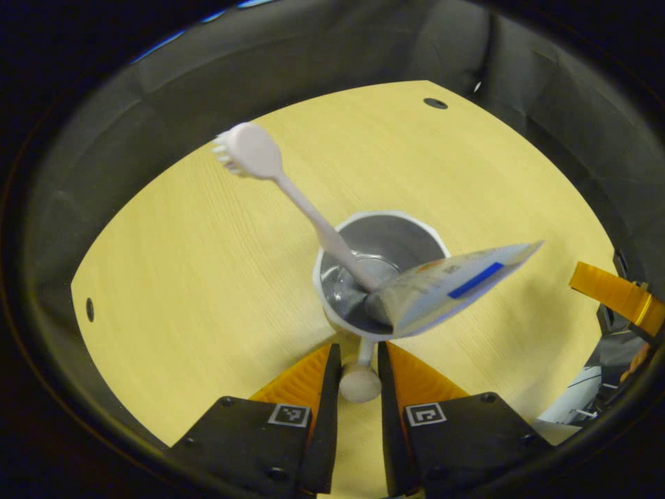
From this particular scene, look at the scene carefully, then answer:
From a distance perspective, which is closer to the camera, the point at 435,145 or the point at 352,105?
the point at 435,145

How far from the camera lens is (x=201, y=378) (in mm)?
219

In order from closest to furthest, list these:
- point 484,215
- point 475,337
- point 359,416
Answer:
point 359,416, point 475,337, point 484,215

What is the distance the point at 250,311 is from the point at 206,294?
7.5 centimetres

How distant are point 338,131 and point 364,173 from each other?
12.4 centimetres

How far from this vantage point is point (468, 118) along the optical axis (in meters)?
0.33

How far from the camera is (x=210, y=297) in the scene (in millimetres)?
259

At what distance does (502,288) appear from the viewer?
22.2 cm

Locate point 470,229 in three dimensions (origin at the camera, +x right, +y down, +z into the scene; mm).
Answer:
(184, -31, 253)

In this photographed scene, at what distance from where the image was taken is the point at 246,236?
0.28 m

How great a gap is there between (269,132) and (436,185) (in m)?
0.32

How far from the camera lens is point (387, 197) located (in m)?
0.28

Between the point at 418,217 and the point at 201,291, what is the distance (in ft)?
1.03

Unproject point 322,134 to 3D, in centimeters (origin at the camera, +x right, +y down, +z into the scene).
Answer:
(-2.2, -22.9, 33.7)

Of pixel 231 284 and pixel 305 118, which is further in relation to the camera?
pixel 305 118

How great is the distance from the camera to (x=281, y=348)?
0.751 feet

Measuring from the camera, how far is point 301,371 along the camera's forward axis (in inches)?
4.17

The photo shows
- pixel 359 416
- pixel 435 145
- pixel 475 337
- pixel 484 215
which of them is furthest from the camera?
pixel 435 145

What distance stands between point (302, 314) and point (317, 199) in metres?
0.17

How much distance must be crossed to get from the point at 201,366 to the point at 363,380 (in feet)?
0.84

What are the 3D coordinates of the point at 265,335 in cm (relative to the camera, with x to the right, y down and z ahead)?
(-8.2, 11.6, 23.6)

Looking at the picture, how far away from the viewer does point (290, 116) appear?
37.0 centimetres

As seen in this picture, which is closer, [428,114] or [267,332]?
[267,332]
